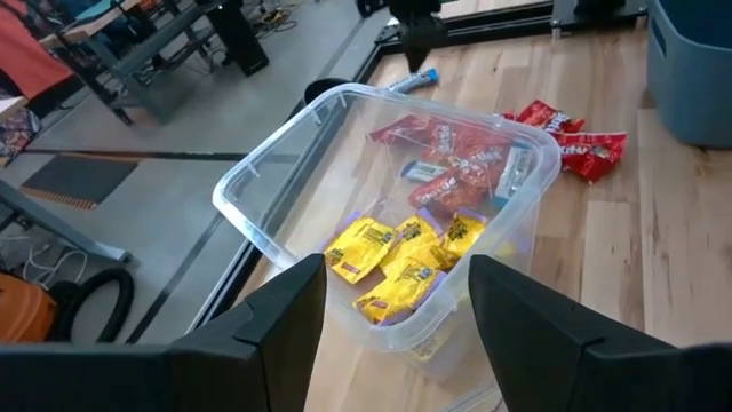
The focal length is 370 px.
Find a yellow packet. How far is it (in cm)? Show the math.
Pixel: (359, 246)
Endpoints: (338, 273), (378, 224)
Span in pixels = √((378 − 338)² + (273 − 224)²) = 63 px
Physical span ≈ 6.9 cm
Depth = focal length × physical span ÷ span in pixels = 370 × 6.9 ÷ 63 = 40.5 cm
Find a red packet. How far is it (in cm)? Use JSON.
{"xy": [590, 149], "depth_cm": 39.5}
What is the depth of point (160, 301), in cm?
178.3
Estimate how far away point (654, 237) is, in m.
0.33
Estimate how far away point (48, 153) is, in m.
3.78
